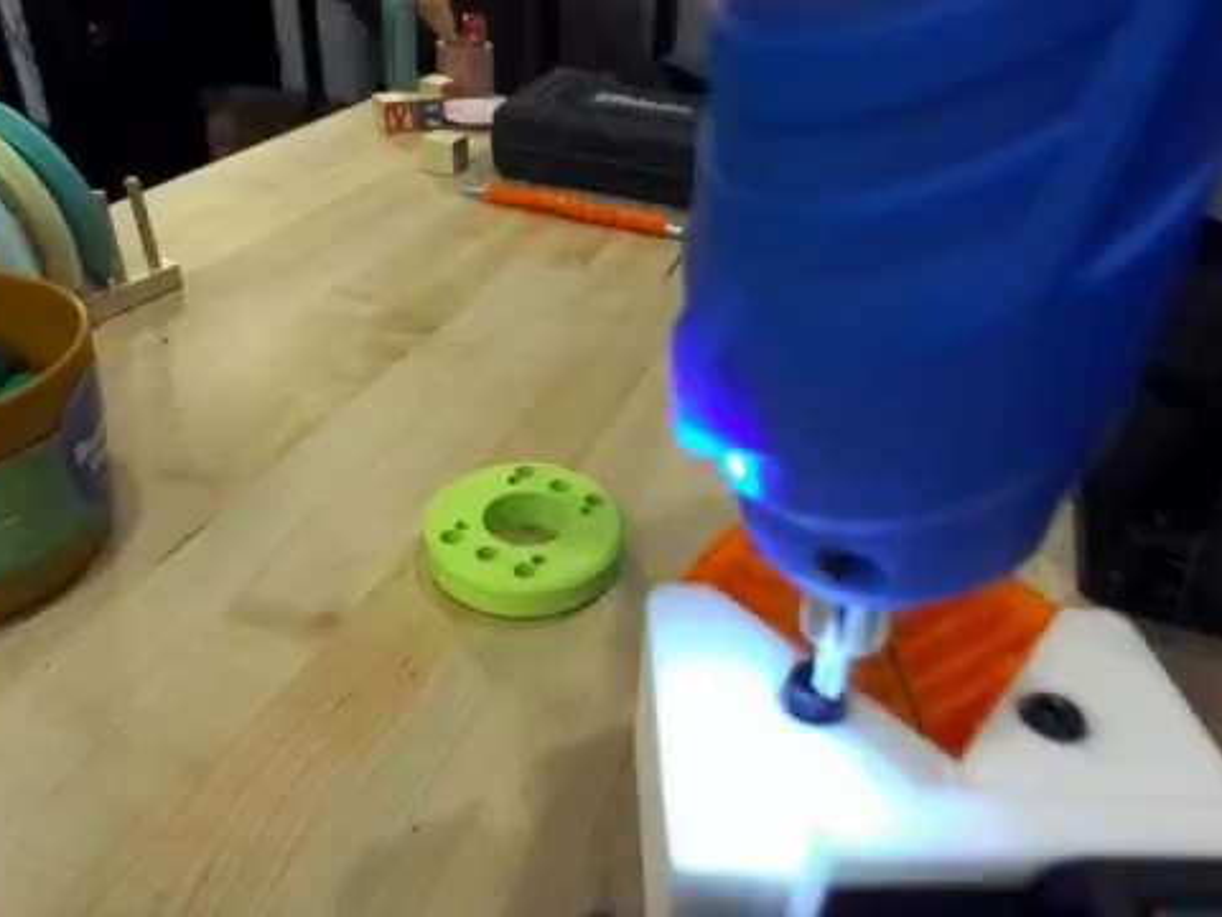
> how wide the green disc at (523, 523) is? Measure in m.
about 0.08 m
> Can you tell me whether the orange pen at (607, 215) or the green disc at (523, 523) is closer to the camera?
the green disc
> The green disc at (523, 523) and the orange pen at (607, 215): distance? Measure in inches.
about 15 in
